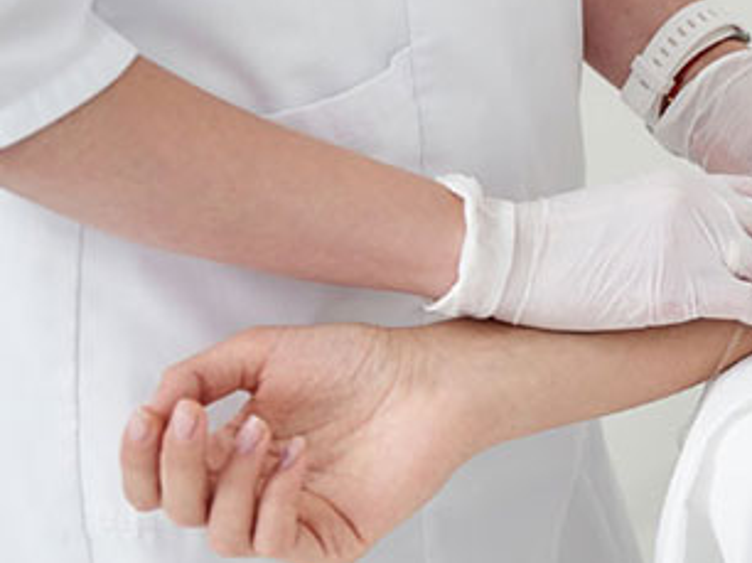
Prompt: What's the depth to the wristwatch at <674, 55>?
[1] 2.93m
[2] 1.51m
Response: 2

Prompt: what's the real distance the wristwatch at <674, 55> to the white latex glove at <662, 254>
[1] 0.26m
[2] 1.19m
[3] 0.12m
[4] 0.56m
Response: 1

Prompt: If I drew a straight line from the spot at <554, 111> to the spot at <573, 303>, how long would it be?
[1] 0.07m
[2] 0.15m
[3] 0.02m
[4] 0.04m
Response: 2

Prompt: How far is the spot at <421, 205> to the spot at <686, 507>?
[1] 0.17m
[2] 0.11m
Response: 1

Prompt: What's the range from the camera to the spot at <686, 507>?
[1] 1.21m
[2] 2.57m
Response: 1

